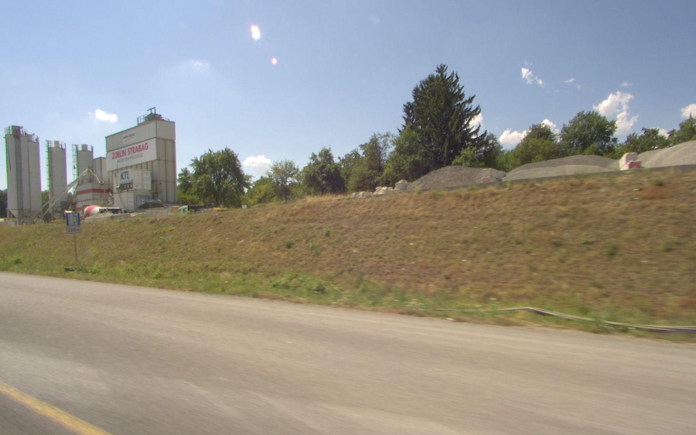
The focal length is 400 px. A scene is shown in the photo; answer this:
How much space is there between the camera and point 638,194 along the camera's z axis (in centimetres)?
1187

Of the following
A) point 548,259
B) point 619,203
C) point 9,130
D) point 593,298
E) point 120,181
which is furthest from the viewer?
point 9,130

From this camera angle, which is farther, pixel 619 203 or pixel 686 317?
pixel 619 203

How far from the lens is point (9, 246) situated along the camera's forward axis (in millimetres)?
29719

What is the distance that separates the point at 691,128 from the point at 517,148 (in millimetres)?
24439

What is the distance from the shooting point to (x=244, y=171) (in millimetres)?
74798

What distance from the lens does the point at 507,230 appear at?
12.4 metres

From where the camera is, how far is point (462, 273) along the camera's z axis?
11262mm

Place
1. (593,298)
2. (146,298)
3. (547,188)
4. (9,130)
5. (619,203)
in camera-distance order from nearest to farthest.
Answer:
(593,298), (146,298), (619,203), (547,188), (9,130)

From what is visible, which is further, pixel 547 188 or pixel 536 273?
pixel 547 188

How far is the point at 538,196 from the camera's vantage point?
13.6m

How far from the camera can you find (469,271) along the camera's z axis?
1123 cm

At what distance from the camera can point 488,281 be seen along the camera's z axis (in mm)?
10689

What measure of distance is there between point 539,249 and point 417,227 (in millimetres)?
4251

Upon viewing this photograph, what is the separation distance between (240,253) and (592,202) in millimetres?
13105

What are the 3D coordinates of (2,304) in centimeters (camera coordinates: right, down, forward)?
(-779, 190, 894)

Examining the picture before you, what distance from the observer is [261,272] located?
14789 millimetres

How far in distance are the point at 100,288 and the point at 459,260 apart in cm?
1078

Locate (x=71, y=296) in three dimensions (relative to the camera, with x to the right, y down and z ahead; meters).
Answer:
(-7.21, 1.97, 10.32)

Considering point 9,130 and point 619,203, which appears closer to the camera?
point 619,203

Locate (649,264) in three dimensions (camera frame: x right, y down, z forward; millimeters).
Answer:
(7270, 1080, 9479)

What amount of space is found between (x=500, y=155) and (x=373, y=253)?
53214 millimetres

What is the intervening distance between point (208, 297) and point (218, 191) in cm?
5850
